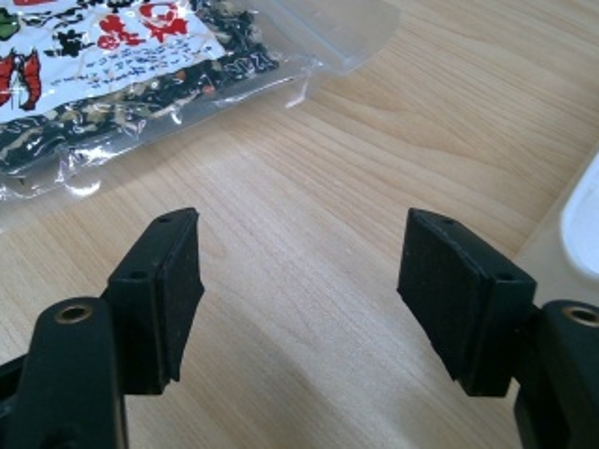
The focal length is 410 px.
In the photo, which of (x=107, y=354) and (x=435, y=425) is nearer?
(x=107, y=354)

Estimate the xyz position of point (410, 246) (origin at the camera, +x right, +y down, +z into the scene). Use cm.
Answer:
(2.7, 0.5, 10.3)

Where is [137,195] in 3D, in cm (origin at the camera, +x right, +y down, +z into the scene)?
(-6.9, -1.2, 16.7)

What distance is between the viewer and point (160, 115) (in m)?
0.175

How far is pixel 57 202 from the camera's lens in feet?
0.521

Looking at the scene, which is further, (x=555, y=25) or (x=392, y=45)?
(x=555, y=25)

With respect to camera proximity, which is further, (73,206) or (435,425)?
(73,206)

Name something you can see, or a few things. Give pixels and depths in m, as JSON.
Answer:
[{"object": "bag", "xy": [58, 96], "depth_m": 0.169}]

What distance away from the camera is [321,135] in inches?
7.91

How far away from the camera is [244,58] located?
0.200 m

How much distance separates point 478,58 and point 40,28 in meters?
0.244

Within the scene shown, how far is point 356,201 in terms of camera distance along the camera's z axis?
0.183 meters

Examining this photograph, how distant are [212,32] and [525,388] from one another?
202mm

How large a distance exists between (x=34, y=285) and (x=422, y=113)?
197 mm

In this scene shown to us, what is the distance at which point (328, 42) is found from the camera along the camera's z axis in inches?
9.60

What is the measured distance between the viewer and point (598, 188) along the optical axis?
0.208m

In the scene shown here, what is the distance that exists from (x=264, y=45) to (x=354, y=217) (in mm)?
109

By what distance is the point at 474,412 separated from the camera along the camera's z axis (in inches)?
5.60
